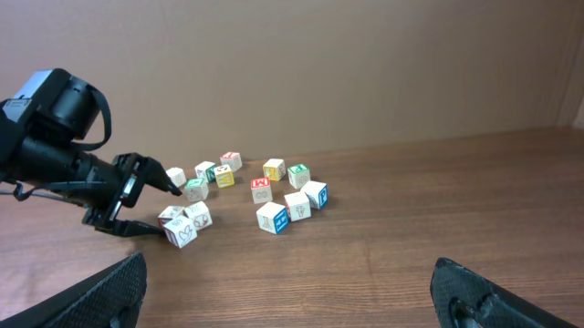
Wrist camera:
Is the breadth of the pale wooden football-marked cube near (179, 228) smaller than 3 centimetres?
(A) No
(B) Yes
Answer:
A
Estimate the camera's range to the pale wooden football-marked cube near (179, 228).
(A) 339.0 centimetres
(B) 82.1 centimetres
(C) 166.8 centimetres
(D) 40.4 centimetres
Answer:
D
